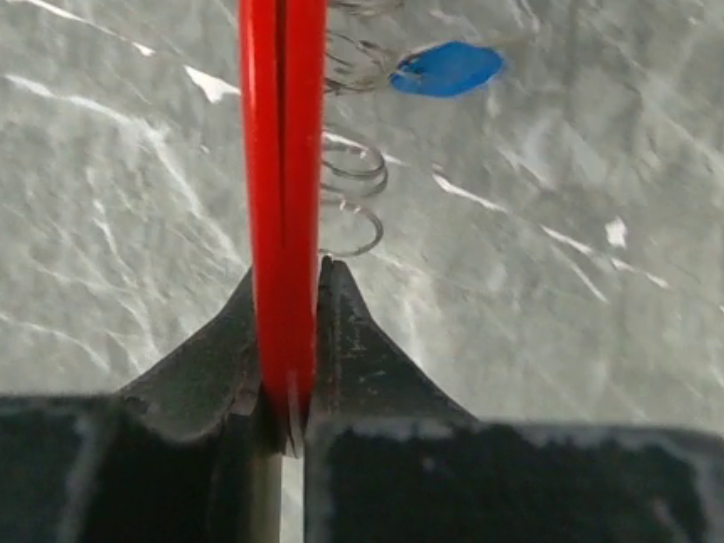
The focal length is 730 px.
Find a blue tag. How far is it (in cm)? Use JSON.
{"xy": [447, 71], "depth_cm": 24.5}
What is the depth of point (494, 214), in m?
0.25
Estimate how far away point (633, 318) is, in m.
0.23
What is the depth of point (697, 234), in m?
0.22
